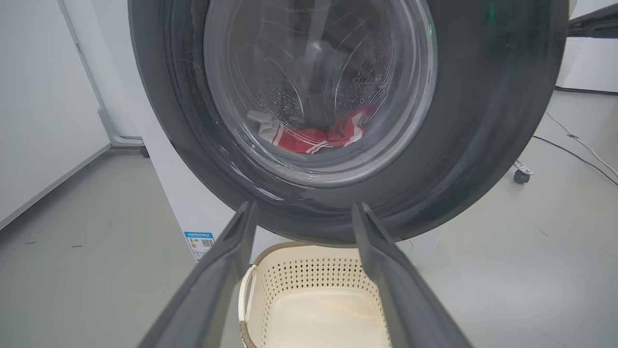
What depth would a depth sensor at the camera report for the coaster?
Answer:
not found
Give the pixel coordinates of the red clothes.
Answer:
(314, 139)
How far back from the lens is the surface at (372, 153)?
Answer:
39.4 cm
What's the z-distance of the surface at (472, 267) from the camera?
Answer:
62.8 cm
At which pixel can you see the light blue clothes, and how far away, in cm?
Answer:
not visible
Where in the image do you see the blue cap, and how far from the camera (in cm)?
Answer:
blue cap not visible
